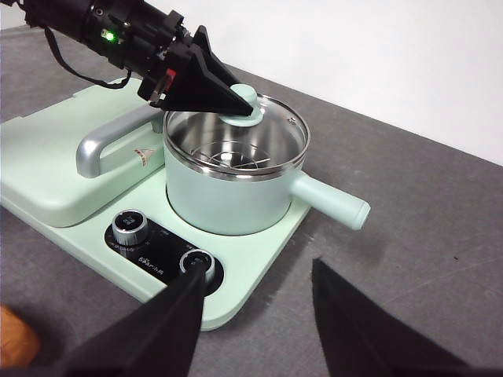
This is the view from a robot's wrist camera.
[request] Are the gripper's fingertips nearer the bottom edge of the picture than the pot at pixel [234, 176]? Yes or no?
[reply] Yes.
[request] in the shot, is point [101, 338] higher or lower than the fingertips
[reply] Lower.
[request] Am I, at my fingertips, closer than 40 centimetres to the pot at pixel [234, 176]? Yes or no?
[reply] Yes.
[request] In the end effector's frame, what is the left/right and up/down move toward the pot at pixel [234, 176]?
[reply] 2.2 centimetres left, 3.7 centimetres down.
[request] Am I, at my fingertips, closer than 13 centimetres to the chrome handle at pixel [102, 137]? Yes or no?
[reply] No.
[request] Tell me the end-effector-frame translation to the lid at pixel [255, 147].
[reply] 0.3 centimetres left, 3.7 centimetres down, 31.2 centimetres forward.
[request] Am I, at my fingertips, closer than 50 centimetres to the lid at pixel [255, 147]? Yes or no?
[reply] Yes.
